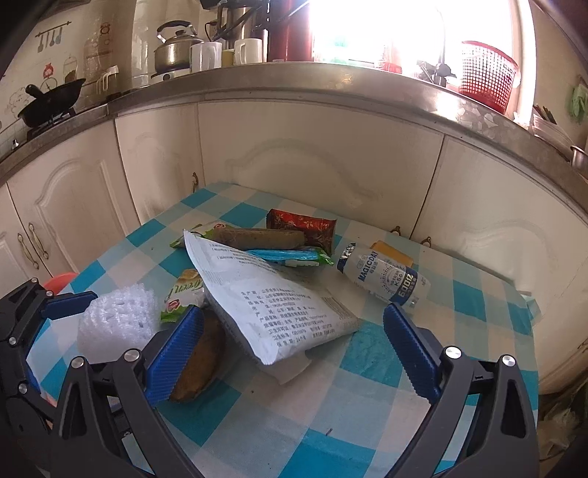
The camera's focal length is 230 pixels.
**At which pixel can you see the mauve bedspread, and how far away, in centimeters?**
not in frame

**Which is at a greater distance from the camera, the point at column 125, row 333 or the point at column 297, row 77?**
the point at column 297, row 77

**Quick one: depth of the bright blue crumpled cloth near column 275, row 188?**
no bright blue crumpled cloth visible

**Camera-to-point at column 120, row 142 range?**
roughly 49.7 centimeters

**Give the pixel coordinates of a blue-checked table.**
column 368, row 416

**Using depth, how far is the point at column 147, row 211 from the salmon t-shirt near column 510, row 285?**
no salmon t-shirt in this image

